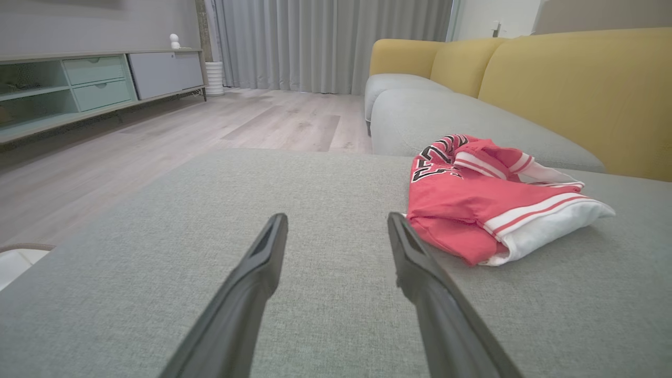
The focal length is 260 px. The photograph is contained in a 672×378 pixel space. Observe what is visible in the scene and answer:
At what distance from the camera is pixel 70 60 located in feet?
4.446

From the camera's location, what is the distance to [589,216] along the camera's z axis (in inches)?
9.69

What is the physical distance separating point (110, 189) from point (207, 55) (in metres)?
2.537

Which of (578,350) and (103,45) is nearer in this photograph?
(578,350)

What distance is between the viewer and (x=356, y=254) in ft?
0.786

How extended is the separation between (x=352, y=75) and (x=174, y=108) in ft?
7.403

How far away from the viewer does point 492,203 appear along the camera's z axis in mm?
241

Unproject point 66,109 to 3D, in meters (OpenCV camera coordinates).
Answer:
(-1.576, -0.537, 1.426)

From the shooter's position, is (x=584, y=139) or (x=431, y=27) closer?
(x=584, y=139)

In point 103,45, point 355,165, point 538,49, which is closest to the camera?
point 355,165

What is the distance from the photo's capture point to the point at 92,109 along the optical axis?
1.526m

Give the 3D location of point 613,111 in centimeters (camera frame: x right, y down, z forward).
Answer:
(78.5, -25.5, 68.1)

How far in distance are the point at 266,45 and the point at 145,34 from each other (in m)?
1.561

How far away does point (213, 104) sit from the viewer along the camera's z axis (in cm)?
264.8

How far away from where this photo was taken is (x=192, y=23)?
2796 mm

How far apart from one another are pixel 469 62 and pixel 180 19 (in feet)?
9.373

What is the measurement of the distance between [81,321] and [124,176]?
130.5 centimetres

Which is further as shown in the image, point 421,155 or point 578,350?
point 421,155

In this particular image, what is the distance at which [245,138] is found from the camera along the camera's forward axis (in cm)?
171.9

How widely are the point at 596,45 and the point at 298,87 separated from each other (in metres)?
3.384

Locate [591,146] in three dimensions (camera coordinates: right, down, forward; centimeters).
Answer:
(77.3, -16.6, 74.1)

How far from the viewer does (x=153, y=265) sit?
227 mm

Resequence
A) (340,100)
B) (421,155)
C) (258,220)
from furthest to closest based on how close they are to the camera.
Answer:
(340,100) → (421,155) → (258,220)
